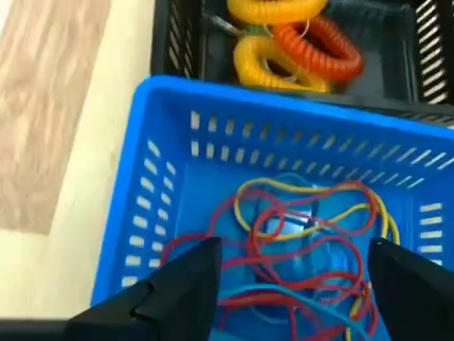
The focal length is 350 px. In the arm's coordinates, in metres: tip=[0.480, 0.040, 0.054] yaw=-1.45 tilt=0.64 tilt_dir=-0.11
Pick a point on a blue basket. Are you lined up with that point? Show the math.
Blue basket: pixel (216, 136)
Going straight down, the gripper lands at: (265, 260)
Gap right in the image ≈ -0.026 m
Gap up in the image ≈ 0.051 m
Image right, in the arm's axes = (cos(yaw), sin(yaw)) = (cos(-1.45), sin(-1.45)) = (0.121, -0.993)
Image up, in the arm's axes = (-sin(yaw), cos(yaw)) = (0.993, 0.121)
Move = gap right * image right + gap up * image up = -0.026 * (0.121, -0.993) + 0.051 * (0.993, 0.121) = (0.047, 0.032) m
Target = tip + move = (0.480, 0.040) + (0.047, 0.032) = (0.527, 0.072) m
Distance to move = sqrt(0.047^2 + 0.032^2) = 0.057 m
Lined up (within 0.02 m)? 0.057 >= 0.02, so no
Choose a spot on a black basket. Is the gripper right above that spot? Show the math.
Black basket: pixel (437, 78)
Going straight down, the gripper lands at: (265, 260)
Gap right in the image ≈ 0.094 m
Gap up in the image ≈ 0.100 m
Image right, in the arm's axes = (cos(yaw), sin(yaw)) = (cos(-1.45), sin(-1.45)) = (0.121, -0.993)
Image up, in the arm's axes = (-sin(yaw), cos(yaw)) = (0.993, 0.121)
Move = gap right * image right + gap up * image up = 0.094 * (0.121, -0.993) + 0.100 * (0.993, 0.121) = (0.111, -0.081) m
Target = tip + move = (0.480, 0.040) + (0.111, -0.081) = (0.591, -0.041) m
Distance to move = sqrt(0.111^2 + (-0.081)^2) = 0.137 m
Lined up (within 0.02 m)? 0.137 >= 0.02, so no
